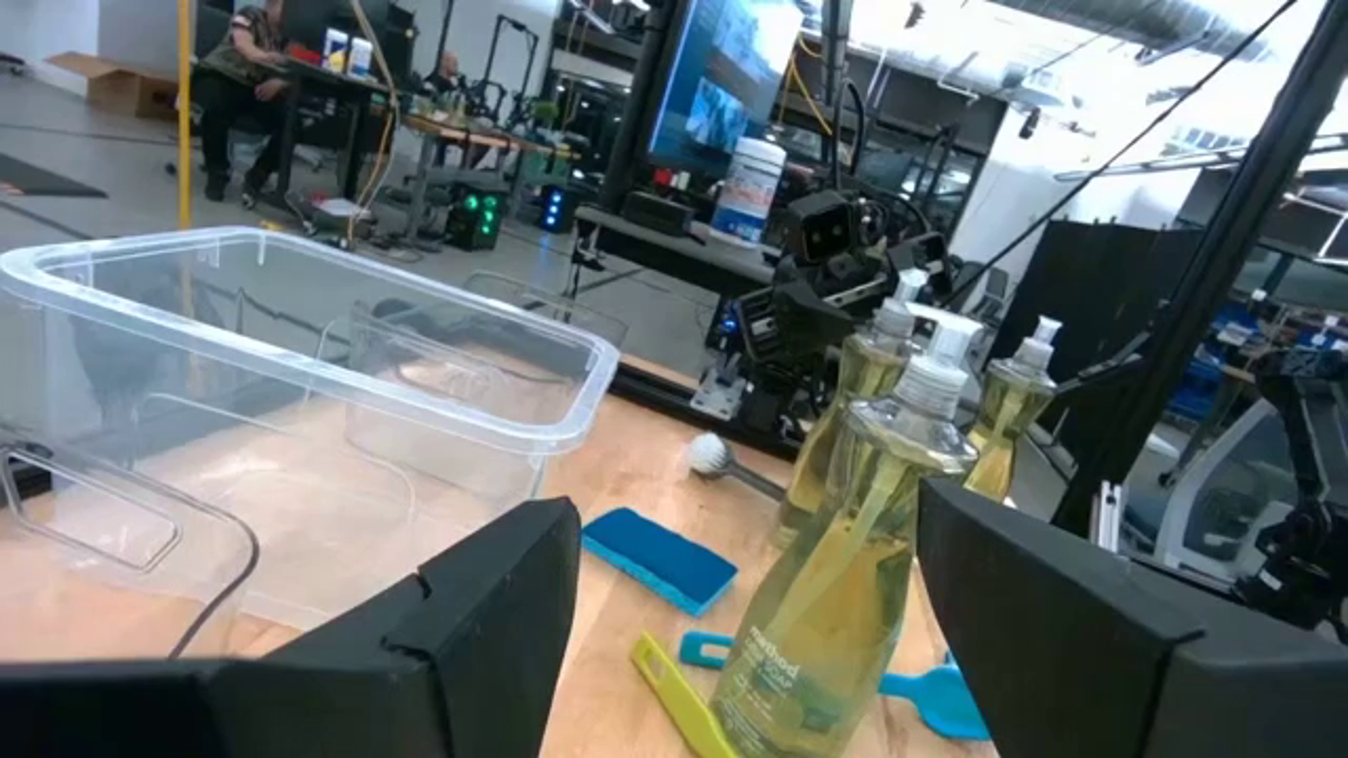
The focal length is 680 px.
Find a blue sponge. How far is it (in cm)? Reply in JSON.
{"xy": [666, 561], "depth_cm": 48.6}
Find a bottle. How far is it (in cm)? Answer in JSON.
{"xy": [816, 639], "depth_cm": 32.0}
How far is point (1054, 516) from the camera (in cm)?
75.0
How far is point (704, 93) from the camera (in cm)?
127.0
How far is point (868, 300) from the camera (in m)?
0.58
